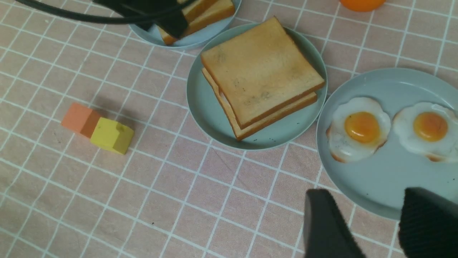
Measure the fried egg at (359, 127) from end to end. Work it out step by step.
Real size ≈ 7.9 cm
Edge pixels: (327, 138), (389, 118)
Apparent size = √((389 - 327)² + (138 - 118)²) = 65 px
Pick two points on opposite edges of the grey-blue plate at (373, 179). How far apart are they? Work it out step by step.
Real size ≈ 18.1 cm
Edge pixels: (387, 68), (387, 217)
Apparent size = 217 - 68 = 149 px
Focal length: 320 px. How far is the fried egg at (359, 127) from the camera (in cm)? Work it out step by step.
Depth = focal length × real size / apparent size = 320 × 7.9 / 65 = 38.9 cm
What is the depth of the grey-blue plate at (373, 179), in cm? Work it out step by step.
Depth = focal length × real size / apparent size = 320 × 18.1 / 149 = 38.9 cm
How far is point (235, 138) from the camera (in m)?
0.425
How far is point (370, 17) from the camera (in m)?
0.455
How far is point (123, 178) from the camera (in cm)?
43.1
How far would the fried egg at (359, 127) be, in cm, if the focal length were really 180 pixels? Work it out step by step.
Depth = focal length × real size / apparent size = 180 × 7.9 / 65 = 21.9 cm
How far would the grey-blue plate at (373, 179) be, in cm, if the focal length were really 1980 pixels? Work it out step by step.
Depth = focal length × real size / apparent size = 1980 × 18.1 / 149 = 240.5 cm
